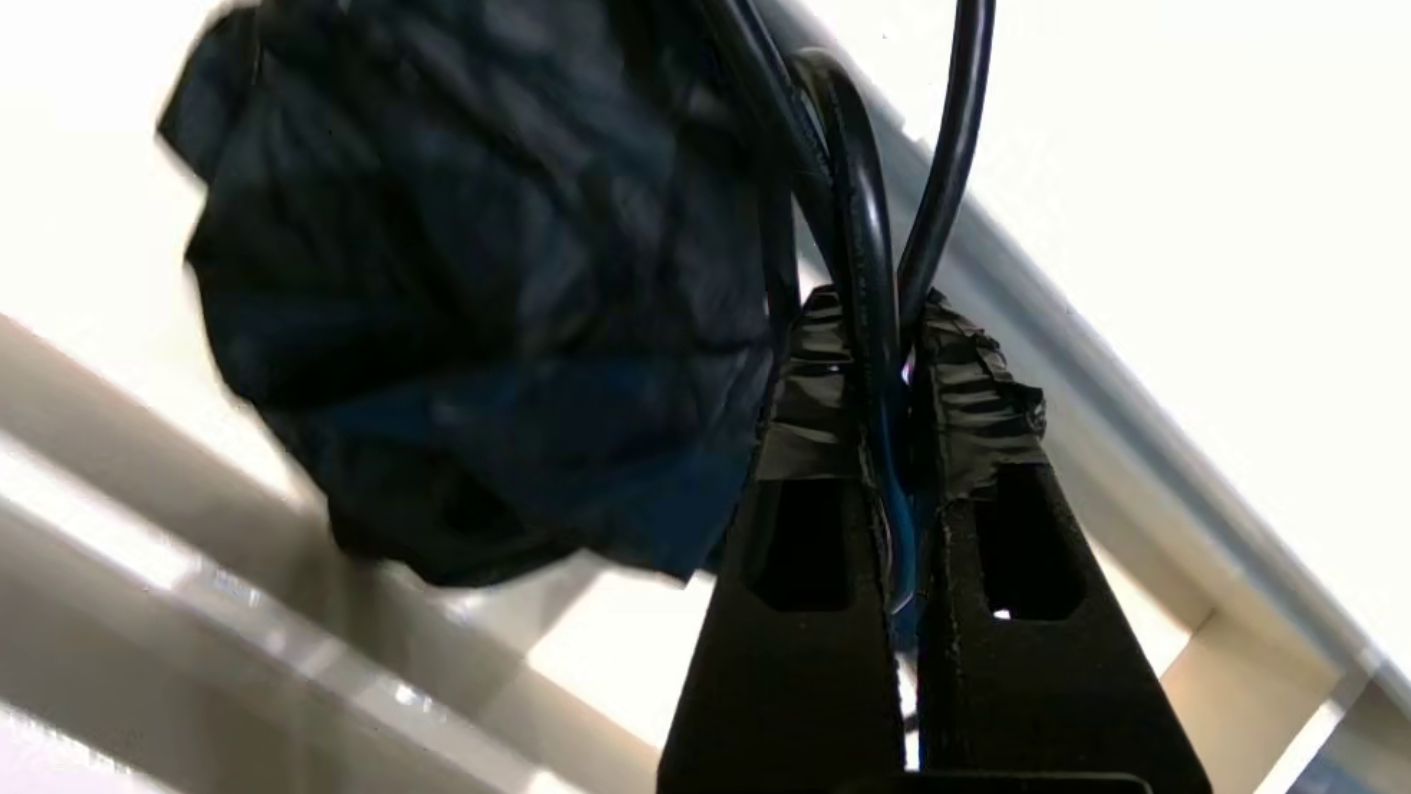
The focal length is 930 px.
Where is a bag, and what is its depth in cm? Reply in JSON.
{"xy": [475, 244], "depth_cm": 20.3}
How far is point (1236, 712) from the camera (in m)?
0.366
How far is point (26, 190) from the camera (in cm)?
23.8
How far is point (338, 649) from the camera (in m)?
0.228
